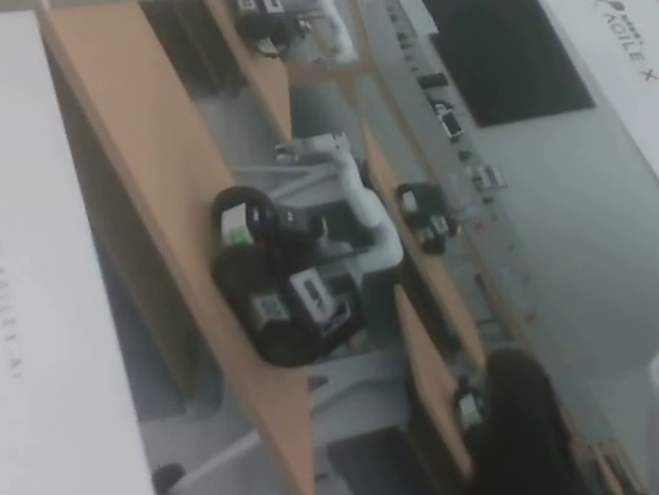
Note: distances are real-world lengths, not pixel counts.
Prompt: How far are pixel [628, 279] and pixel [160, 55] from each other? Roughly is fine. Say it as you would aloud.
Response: Seventeen centimetres.

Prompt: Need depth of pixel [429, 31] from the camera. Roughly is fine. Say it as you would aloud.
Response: Thirty-three centimetres.

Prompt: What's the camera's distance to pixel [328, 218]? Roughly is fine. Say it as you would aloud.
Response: Twenty-eight centimetres.

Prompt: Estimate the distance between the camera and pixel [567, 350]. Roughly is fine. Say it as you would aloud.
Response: Twenty-seven centimetres.

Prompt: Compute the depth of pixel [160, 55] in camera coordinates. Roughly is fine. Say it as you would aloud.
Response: Thirty centimetres.

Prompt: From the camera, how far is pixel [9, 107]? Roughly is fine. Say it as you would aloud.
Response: Twenty-eight centimetres.

